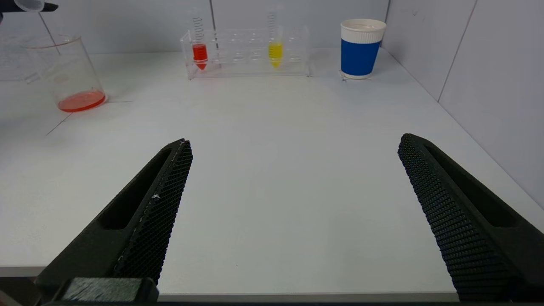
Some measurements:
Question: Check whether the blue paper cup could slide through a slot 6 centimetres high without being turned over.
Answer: no

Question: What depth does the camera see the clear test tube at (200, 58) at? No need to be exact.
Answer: Its depth is about 53 centimetres.

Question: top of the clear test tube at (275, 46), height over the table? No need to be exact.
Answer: Its top is 8 centimetres up.

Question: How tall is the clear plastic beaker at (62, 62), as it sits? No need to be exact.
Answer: It's 10 centimetres tall.

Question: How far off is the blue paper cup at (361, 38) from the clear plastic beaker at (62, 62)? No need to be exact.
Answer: I'd say 47 centimetres.

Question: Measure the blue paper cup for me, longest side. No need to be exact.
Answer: About 11 centimetres.

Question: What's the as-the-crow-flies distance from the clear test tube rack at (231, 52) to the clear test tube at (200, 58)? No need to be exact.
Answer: They're about 8 centimetres apart.

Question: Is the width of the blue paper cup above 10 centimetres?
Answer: no

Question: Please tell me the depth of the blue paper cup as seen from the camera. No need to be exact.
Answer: Close to 46 centimetres.

